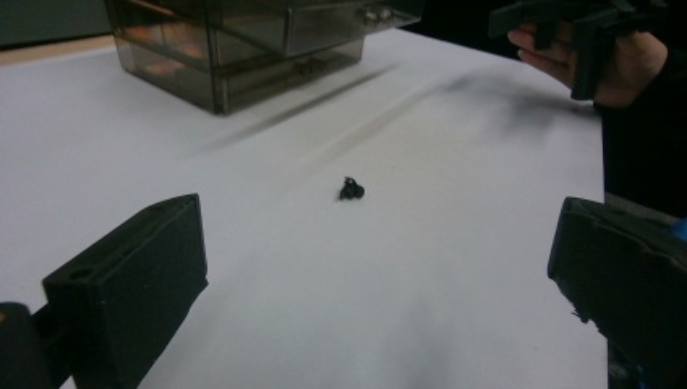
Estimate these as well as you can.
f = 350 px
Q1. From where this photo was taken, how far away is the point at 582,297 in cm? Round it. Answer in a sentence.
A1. I'd say 8 centimeters.

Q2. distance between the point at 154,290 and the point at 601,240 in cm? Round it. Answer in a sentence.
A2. They're about 9 centimeters apart.

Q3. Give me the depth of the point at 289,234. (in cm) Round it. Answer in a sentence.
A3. I'd estimate 20 centimeters.

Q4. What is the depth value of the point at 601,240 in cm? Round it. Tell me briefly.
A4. 7 centimeters or so.

